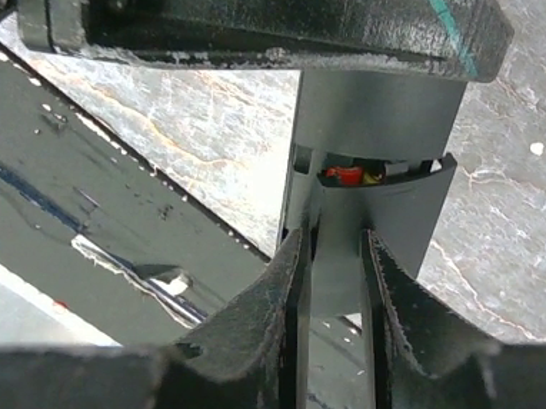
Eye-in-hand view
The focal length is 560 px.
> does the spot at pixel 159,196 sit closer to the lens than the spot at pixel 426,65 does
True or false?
False
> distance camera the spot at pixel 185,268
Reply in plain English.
Close to 34.0 cm.
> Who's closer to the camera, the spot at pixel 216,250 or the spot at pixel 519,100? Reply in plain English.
The spot at pixel 519,100.
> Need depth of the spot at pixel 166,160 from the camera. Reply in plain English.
It's 30.9 cm away.
